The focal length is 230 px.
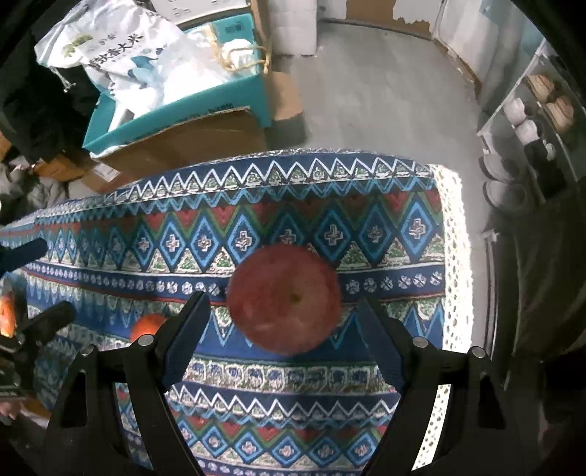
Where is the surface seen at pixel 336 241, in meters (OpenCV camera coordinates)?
(0.041, 0.004, 0.175)

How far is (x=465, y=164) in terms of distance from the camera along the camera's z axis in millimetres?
571

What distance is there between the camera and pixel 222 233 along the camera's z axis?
189mm

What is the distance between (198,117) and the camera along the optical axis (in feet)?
0.983

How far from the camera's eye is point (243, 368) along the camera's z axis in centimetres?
17.1

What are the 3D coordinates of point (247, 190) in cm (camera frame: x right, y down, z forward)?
(-3.0, -3.9, 18.4)

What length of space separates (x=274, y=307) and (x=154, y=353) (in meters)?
0.067

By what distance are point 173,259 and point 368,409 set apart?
0.220 metres

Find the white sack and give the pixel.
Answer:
[121, 55]

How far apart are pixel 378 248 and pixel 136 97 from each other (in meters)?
0.453

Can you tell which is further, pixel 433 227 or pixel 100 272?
pixel 100 272

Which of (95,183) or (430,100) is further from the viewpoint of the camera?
(430,100)

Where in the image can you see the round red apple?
[284, 298]

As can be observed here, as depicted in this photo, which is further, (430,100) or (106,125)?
(430,100)

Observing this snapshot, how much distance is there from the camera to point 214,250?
7.49 inches

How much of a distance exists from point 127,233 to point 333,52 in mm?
1063

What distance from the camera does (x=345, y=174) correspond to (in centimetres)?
17.2

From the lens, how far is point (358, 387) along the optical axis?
14.7 centimetres

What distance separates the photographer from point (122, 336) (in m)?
0.186
